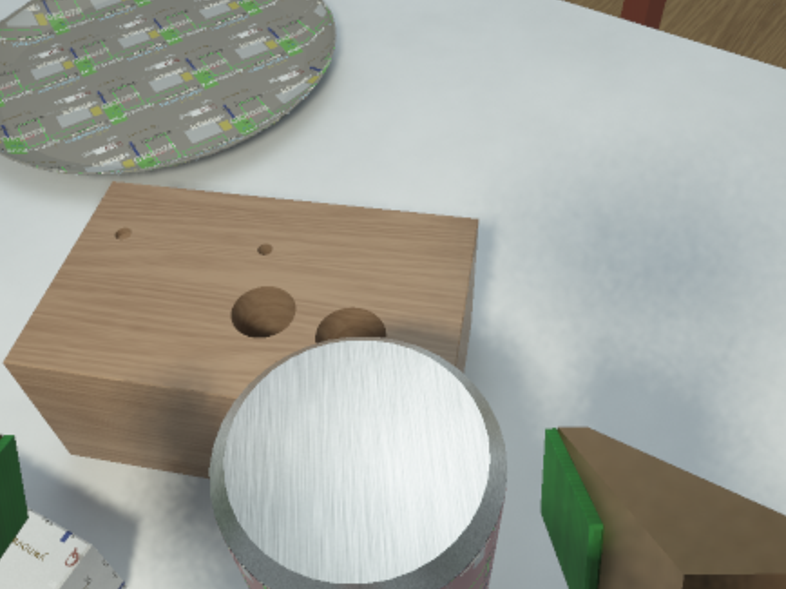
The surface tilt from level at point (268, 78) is 0 degrees.
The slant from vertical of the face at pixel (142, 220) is 90 degrees.
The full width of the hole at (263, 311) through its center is 2.3 cm.
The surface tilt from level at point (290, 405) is 0 degrees.
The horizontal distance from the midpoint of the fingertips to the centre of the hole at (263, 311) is 10.3 cm.
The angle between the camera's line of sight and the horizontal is 51 degrees.
